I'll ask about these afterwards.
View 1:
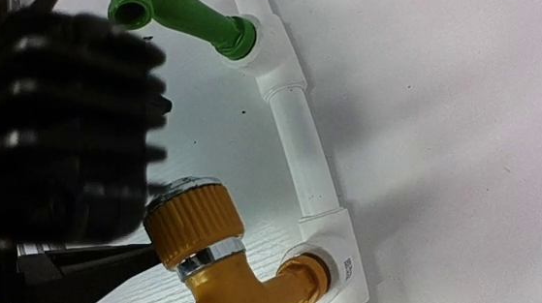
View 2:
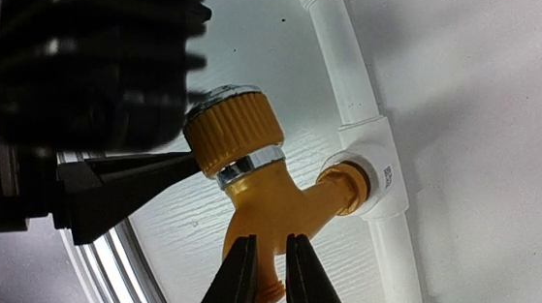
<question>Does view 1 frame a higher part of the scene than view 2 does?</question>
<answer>yes</answer>
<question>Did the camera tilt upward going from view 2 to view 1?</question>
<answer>yes</answer>
